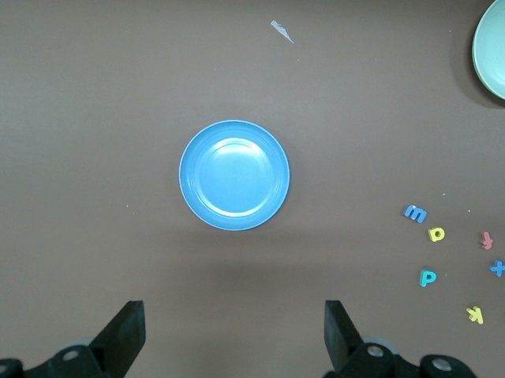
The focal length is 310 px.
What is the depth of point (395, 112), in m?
0.551
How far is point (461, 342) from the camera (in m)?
0.588
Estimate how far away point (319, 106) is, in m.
0.555
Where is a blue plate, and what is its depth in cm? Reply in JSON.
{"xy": [233, 168], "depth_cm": 56.2}
